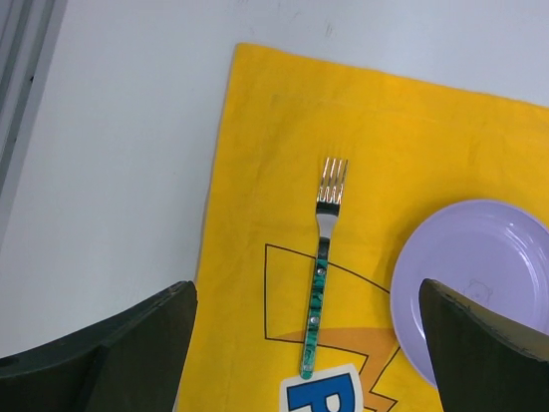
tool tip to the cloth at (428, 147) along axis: 26 cm
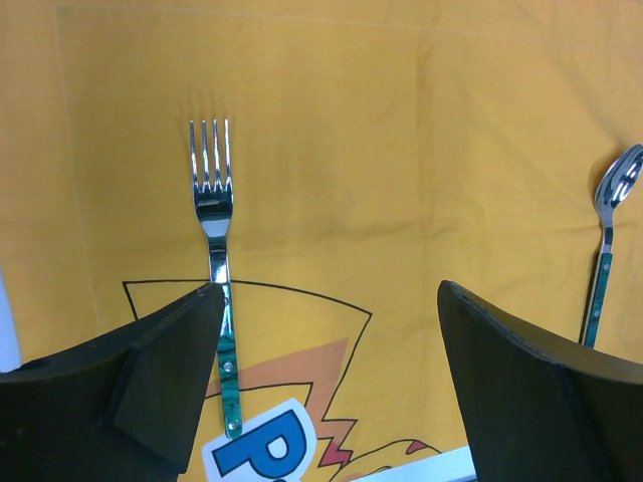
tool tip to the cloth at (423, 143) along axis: 16 cm
